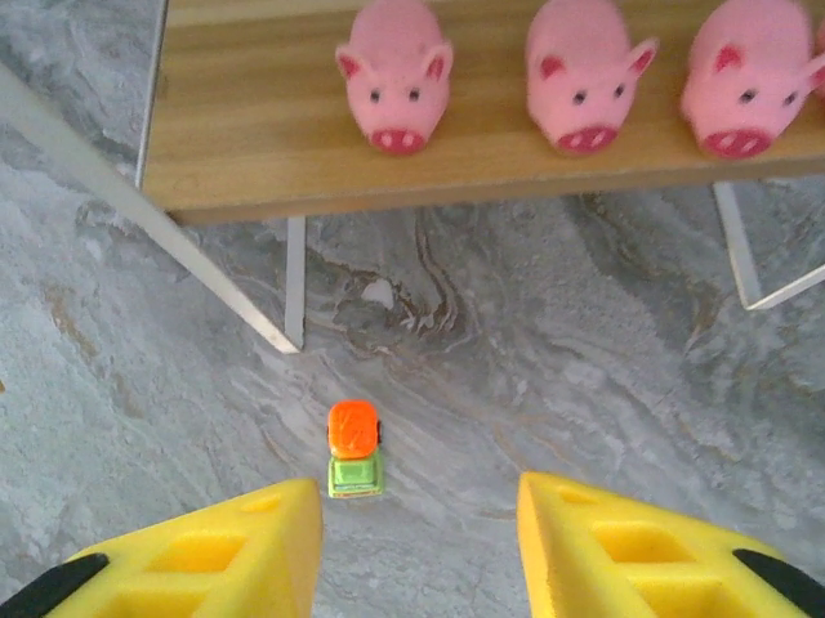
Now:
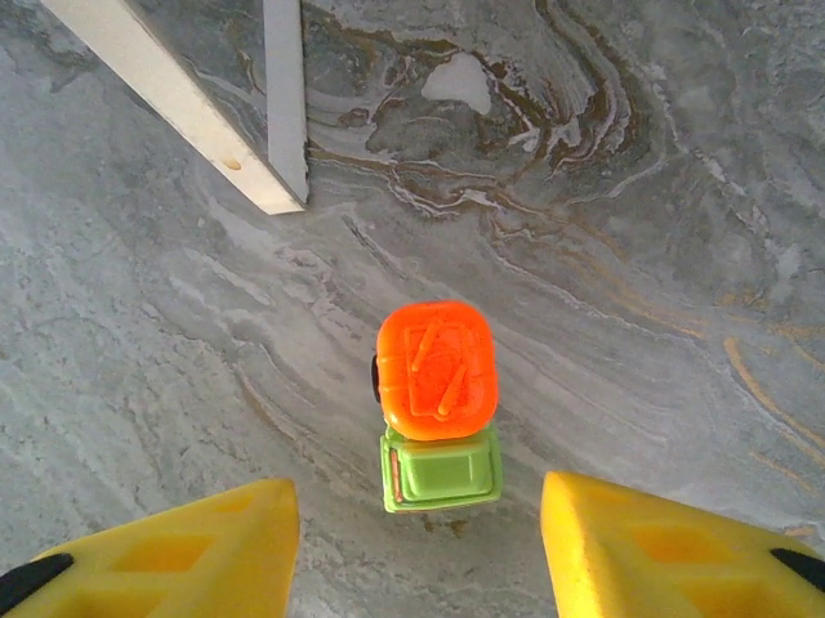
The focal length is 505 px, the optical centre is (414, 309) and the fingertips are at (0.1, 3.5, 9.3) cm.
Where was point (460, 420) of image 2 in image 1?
[359, 449]
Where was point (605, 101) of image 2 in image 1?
[446, 306]
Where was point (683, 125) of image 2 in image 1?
[480, 320]
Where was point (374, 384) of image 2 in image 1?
[326, 435]
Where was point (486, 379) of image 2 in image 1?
[371, 433]
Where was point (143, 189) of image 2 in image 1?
[220, 335]
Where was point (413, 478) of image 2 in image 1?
[339, 474]
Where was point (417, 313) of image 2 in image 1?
[346, 404]
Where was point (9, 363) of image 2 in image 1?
[144, 420]
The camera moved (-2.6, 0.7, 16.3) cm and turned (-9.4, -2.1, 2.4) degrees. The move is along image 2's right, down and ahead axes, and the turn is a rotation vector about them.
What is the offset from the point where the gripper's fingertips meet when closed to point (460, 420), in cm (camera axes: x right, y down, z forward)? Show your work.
In image 1: (359, 449)
Lens distortion: small
Corrected for the turn = (359, 449) rotated by (9.4, 2.1, -2.4) degrees = (383, 364)
Disparity in x = 383 - 460 = -77 px
Pixels from centre = 383 - 414 = -31 px
Depth = (focal length * move right - pixels from centre * move ahead) / disparity = (505 * (-2.6) - (-31) * 16.3) / (-77) = (-1313 - (-505.3)) / (-77) = -807.7 / (-77) = 10.5 cm
Right of the camera = (x - centre x) * depth / focal length = (460 - 414) * 10.5 / 505 = 1.0 cm
Down from the camera = (y - centre y) * depth / focal length = (420 - 309) * 10.5 / 505 = 2.3 cm
Offset = (right, down, depth) - fingertips = (1.0, 2.3, 10.5) - (0.1, 3.5, 9.3) = (0.9, -1.2, 1.2) cm
Between the fingers? no
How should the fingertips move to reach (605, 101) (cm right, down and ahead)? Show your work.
In image 1: (446, 306)
Lens distortion: small
Corrected for the turn = (446, 306) rotated by (9.4, 2.1, -2.4) degrees = (463, 220)
Disparity in x = 463 - 605 = -142 px
Pixels from centre = 463 - 414 = 49 px
Depth = (focal length * move right - pixels from centre * move ahead) / disparity = (505 * (-2.6) - 49 * 16.3) / (-142) = (-1313 - 798.7) / (-142) = -2111.7 / (-142) = 14.9 cm
Right of the camera = (x - centre x) * depth / focal length = (605 - 414) * 14.9 / 505 = 5.6 cm
Down from the camera = (y - centre y) * depth / focal length = (101 - 309) * 14.9 / 505 = -6.1 cm
Offset = (right, down, depth) - fingertips = (5.6, -6.1, 14.9) - (0.1, 3.5, 9.3) = (5.5, -9.6, 5.6) cm
Between the fingers? no
